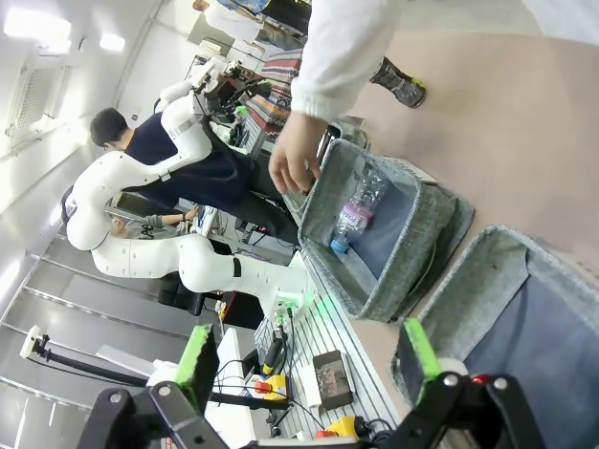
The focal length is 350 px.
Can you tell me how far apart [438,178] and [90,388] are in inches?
150.17

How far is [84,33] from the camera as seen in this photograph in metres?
3.143

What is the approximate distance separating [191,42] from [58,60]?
7.125 ft

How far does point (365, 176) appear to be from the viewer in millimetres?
675

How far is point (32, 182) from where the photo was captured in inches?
131.26

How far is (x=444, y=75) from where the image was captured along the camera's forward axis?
1.905 ft

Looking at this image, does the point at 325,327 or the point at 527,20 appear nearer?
the point at 325,327

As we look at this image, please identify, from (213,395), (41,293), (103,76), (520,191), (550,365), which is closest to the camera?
(550,365)

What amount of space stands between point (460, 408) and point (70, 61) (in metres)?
4.628

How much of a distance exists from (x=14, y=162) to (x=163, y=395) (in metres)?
4.201

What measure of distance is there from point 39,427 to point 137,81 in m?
4.772

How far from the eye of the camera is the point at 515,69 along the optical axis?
427mm

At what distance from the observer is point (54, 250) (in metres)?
3.829

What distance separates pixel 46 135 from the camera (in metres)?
3.263

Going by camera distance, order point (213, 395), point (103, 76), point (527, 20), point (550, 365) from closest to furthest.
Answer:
1. point (550, 365)
2. point (213, 395)
3. point (527, 20)
4. point (103, 76)

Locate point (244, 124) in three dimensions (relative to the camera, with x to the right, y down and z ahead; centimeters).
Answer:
(-41.5, -75.5, 252.8)

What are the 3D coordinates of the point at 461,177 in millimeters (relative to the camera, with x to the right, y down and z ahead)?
(247, -73, 487)

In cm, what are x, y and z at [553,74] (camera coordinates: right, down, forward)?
(35.4, -21.1, 36.0)

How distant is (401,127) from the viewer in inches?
26.07

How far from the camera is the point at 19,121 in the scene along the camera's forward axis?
2549 millimetres

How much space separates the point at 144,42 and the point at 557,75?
5.401 meters

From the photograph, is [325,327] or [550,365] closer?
[550,365]

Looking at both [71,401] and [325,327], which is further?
[71,401]
